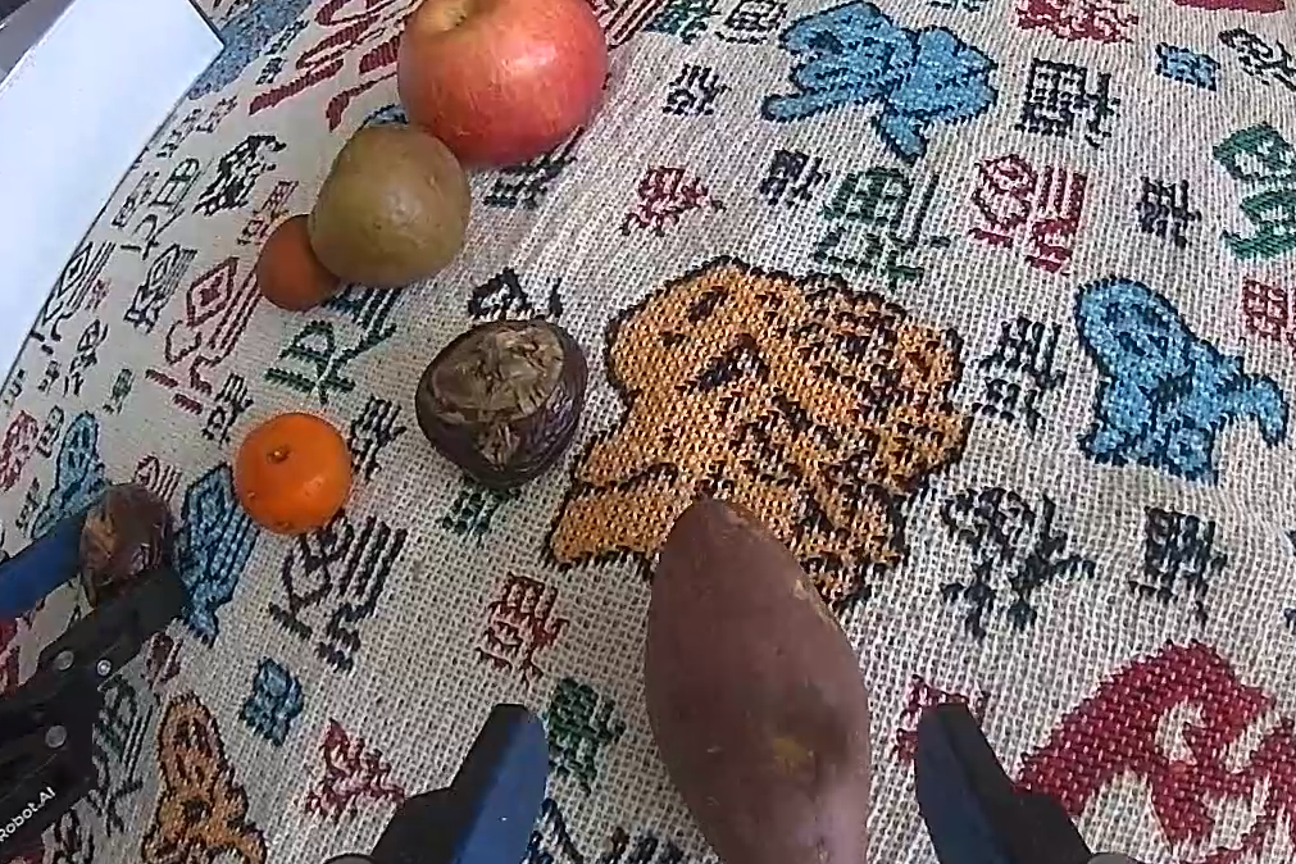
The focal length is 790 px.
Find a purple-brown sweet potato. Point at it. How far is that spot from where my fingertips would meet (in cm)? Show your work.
Where the fingertips would meet: pixel (730, 736), depth ≈ 12.9 cm
Purple-brown sweet potato: pixel (759, 727), depth ≈ 14.0 cm
Forward = object depth - fingertip depth = 14.0 - 12.9 = 1.1 cm
Right of the fingertips ≈ 0.5 cm
Down from the fingertips ≈ 0.1 cm
Total distance = √(forward² + right² + down²) = √(1.1² + 0.5² + 0.1²) = 1.2 cm
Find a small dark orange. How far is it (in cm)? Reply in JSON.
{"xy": [294, 265], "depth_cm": 23.0}
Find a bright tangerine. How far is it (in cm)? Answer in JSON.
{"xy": [294, 471], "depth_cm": 20.5}
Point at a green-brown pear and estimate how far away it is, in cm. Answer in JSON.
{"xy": [396, 204], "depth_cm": 21.4}
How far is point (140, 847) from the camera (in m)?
0.195
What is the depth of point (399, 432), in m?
0.223
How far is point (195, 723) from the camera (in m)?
0.205
